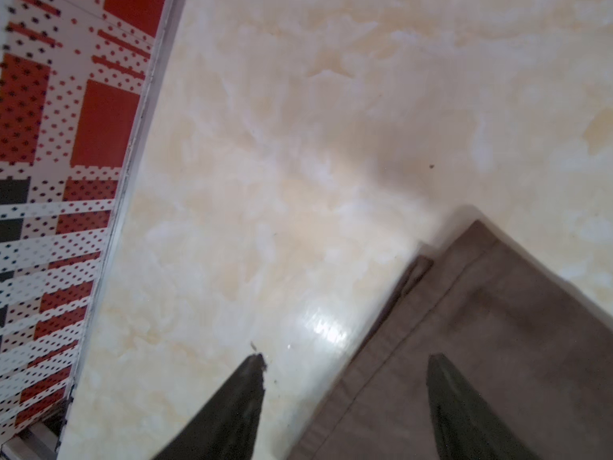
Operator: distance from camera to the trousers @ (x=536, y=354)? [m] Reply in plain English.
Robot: That's 0.143 metres.
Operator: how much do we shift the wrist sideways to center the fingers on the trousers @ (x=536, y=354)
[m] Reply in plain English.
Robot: Maybe 0.103 metres right.
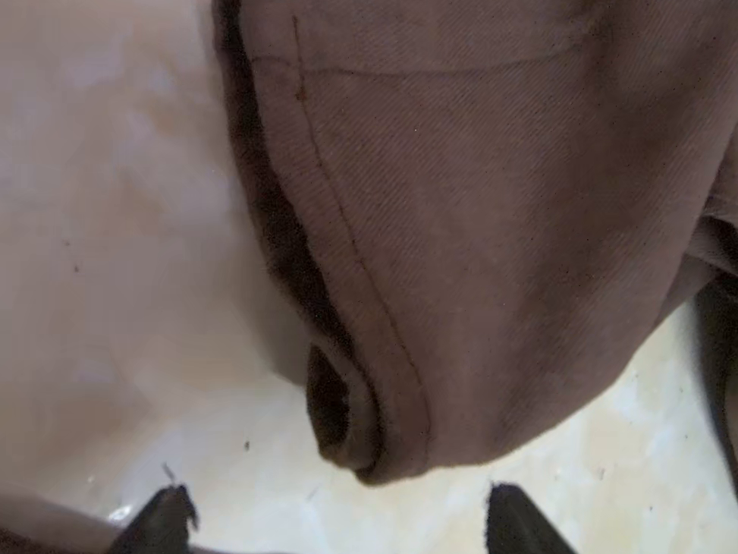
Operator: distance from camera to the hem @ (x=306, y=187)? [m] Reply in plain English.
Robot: That's 0.123 metres.
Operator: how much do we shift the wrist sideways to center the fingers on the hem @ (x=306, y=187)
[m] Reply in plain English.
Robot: Maybe 0.007 metres left.
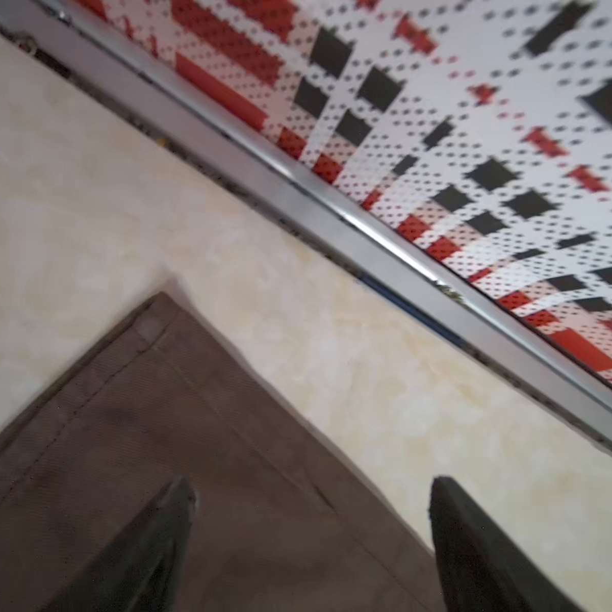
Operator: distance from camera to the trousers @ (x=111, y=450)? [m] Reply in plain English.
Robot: That's 0.178 metres.
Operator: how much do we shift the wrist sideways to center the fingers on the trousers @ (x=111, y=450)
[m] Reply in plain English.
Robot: Maybe 0.102 metres left.
